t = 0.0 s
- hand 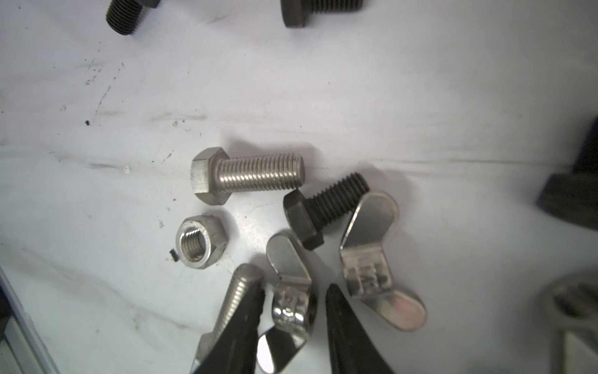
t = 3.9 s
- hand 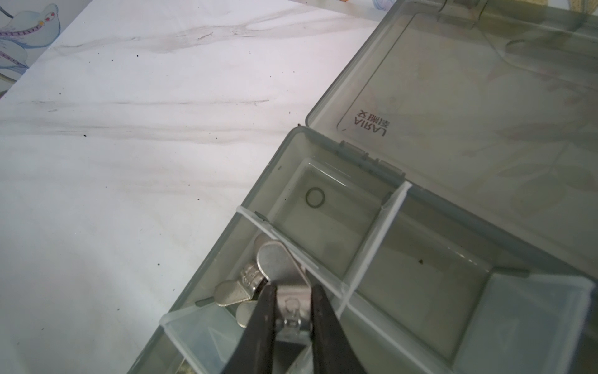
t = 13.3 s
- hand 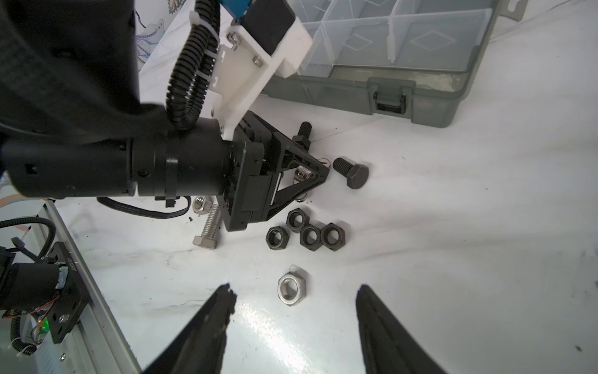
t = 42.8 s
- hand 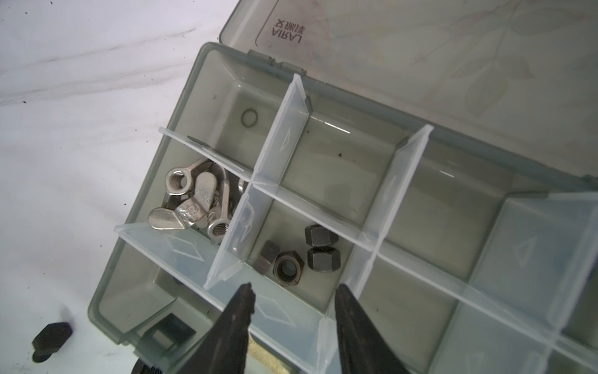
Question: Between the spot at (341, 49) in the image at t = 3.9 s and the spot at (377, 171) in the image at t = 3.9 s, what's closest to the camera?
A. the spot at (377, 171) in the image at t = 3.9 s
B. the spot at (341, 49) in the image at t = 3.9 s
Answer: A

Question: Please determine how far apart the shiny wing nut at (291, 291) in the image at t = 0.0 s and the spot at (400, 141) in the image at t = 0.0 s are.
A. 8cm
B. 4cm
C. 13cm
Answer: A

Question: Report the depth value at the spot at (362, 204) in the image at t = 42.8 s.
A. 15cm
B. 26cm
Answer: A

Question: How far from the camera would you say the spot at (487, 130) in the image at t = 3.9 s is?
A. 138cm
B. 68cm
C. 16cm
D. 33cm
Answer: C

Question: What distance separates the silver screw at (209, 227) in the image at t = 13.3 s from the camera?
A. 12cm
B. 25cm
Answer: B

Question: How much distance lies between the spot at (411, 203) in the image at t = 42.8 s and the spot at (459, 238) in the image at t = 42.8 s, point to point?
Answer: 4cm

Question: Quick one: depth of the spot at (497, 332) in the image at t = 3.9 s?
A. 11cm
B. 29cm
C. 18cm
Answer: A

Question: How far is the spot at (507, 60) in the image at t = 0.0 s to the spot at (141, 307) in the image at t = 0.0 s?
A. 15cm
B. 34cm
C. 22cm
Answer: C

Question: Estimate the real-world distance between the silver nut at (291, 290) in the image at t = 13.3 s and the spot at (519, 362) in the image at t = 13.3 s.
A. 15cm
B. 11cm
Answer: A

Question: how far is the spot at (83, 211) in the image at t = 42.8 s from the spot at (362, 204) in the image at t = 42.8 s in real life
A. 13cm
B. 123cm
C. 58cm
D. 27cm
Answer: D

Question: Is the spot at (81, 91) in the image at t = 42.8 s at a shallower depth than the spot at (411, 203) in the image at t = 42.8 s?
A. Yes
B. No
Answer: B

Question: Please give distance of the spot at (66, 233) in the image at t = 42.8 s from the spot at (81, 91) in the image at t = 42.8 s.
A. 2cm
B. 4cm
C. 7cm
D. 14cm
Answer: D

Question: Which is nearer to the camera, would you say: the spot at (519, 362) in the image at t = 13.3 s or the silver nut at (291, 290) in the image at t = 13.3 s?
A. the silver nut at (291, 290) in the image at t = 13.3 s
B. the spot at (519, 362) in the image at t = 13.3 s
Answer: B

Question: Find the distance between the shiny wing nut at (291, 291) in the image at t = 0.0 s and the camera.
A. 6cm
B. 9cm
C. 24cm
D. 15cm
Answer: B

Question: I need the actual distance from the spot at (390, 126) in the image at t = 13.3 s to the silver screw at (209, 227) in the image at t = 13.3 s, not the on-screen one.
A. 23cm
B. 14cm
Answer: A

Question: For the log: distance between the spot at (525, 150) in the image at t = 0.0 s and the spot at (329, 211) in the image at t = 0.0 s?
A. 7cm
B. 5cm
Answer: A

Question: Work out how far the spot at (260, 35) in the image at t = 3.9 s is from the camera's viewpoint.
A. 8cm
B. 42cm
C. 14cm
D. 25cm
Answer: D

